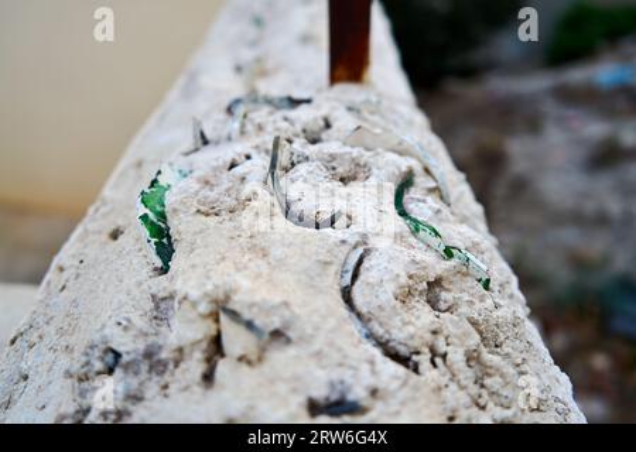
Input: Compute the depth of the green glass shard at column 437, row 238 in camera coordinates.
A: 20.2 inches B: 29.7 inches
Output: A: 20.2 inches
